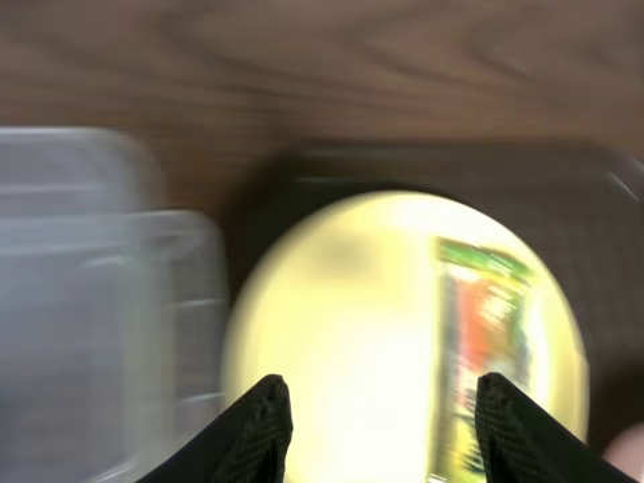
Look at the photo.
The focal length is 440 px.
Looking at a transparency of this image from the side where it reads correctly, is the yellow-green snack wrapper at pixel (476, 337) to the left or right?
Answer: right
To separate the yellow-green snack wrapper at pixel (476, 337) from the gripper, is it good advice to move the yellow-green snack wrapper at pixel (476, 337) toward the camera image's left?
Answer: no
